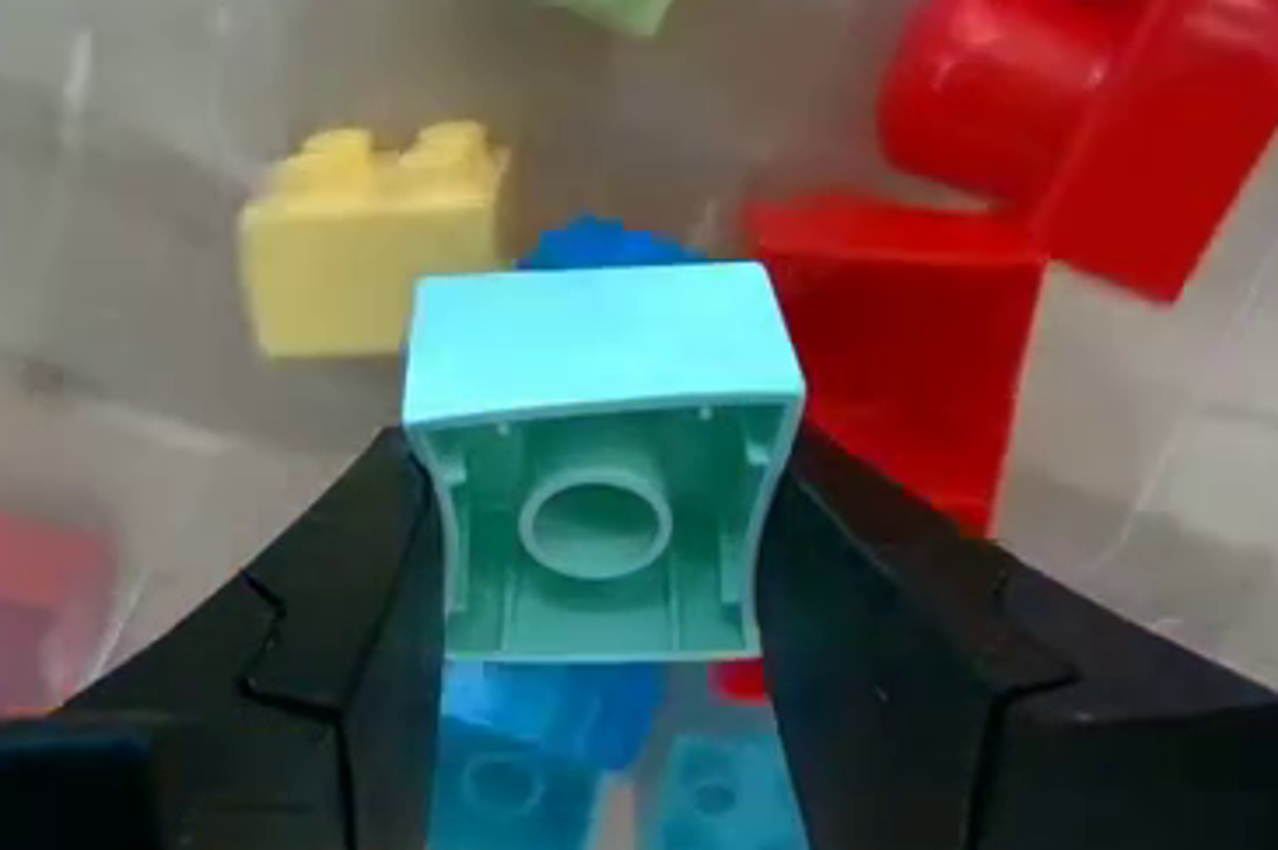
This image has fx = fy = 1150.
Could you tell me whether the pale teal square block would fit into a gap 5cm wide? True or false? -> True.
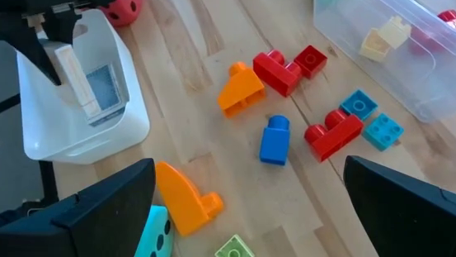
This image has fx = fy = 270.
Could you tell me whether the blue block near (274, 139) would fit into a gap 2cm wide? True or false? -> False.
